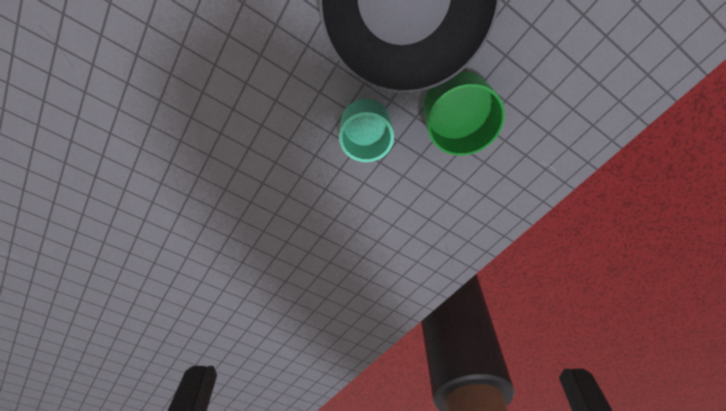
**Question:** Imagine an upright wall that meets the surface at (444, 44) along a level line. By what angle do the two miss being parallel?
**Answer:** 38°

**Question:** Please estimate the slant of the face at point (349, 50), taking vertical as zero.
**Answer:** 31°

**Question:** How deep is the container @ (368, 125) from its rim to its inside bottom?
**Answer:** 1.9 cm

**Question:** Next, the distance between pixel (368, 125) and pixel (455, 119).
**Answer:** 5.8 cm

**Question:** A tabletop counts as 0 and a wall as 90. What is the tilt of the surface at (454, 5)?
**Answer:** 48°

